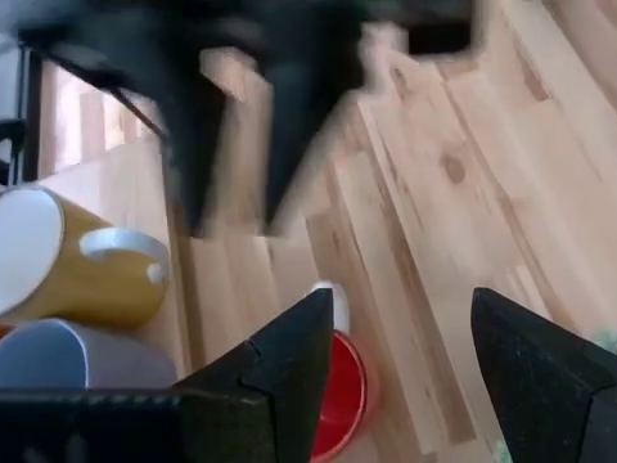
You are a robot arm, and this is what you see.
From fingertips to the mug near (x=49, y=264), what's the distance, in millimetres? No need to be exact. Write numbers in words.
two hundred fifty-four millimetres
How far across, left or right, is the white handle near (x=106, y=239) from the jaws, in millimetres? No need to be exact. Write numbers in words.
left one hundred eighty-two millimetres
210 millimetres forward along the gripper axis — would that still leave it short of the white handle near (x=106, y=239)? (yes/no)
no
